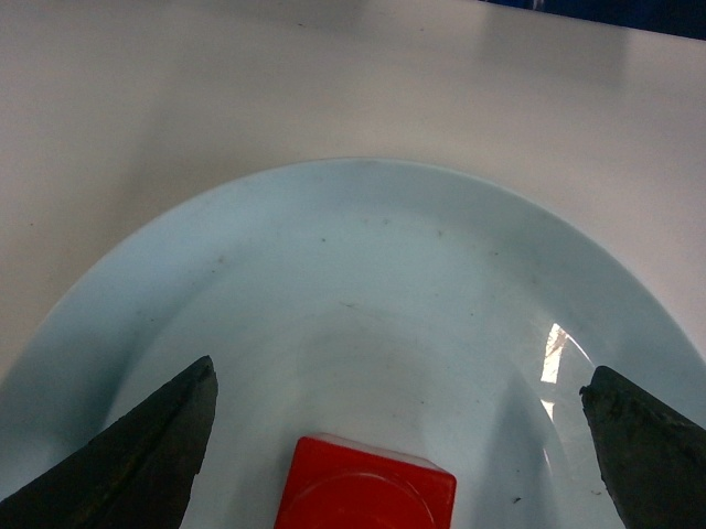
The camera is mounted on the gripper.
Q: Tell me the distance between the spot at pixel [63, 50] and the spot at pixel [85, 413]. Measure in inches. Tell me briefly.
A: Estimated: 5.6 inches.
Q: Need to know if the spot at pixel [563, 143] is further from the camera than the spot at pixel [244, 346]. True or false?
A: True.
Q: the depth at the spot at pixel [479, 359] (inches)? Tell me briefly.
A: 4.9 inches or so.
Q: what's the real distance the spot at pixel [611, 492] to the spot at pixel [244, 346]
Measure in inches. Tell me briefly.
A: Roughly 3.8 inches.
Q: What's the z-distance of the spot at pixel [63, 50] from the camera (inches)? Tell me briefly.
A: Estimated at 6.7 inches.
